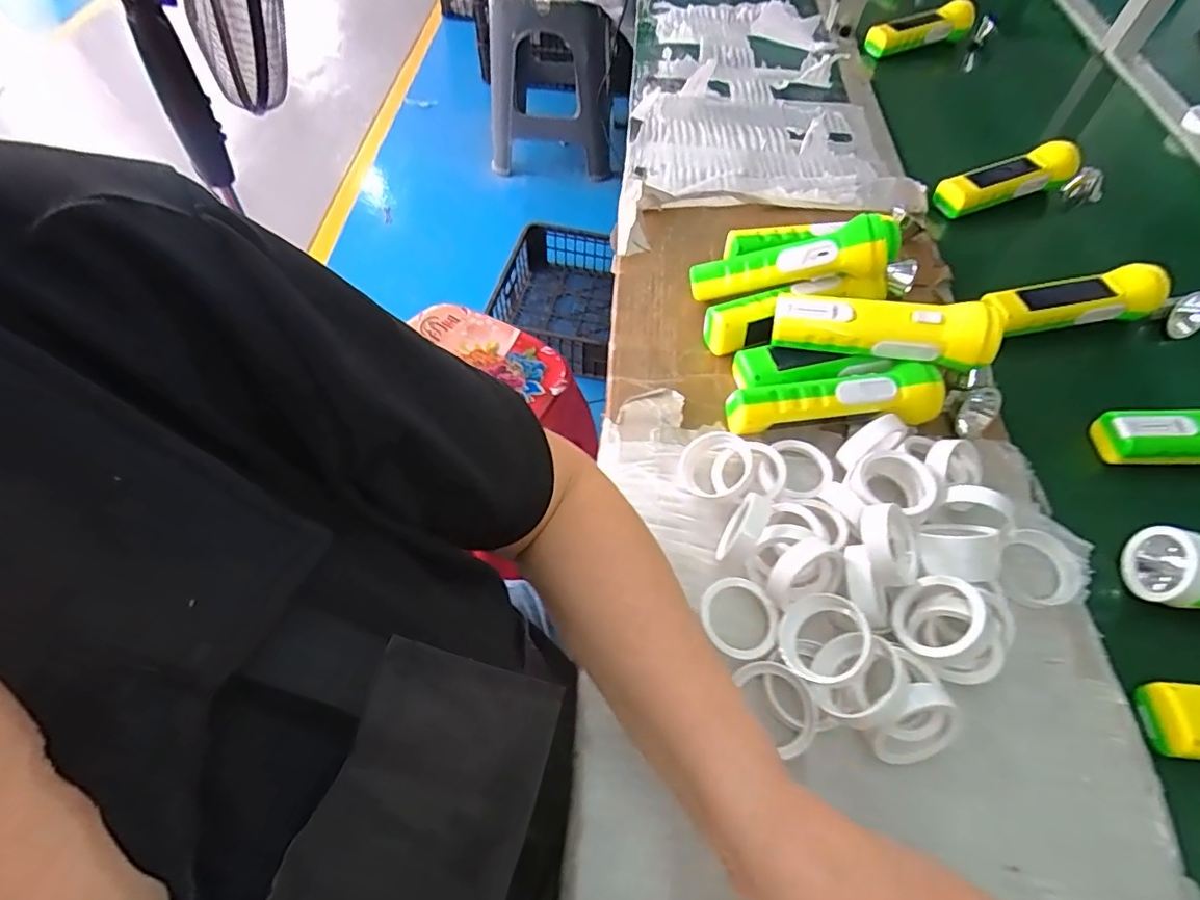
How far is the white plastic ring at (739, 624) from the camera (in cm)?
38.8
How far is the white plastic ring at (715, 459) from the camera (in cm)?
43.1
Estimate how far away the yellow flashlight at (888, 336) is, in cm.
45.7
